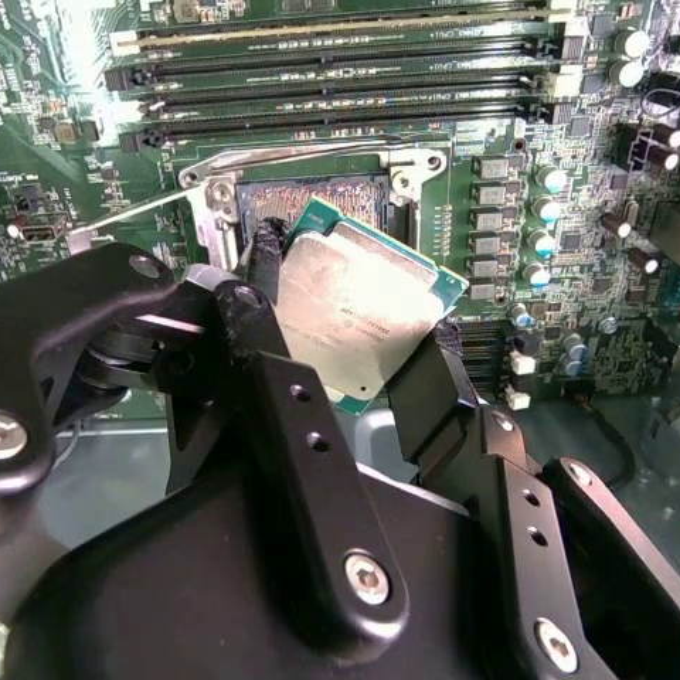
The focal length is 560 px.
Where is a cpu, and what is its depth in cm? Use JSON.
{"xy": [356, 319], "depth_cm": 14.4}
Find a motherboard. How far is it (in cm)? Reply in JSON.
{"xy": [91, 85], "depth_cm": 20.1}
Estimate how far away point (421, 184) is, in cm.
21.7
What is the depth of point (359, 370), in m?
0.151
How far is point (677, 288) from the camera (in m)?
0.236
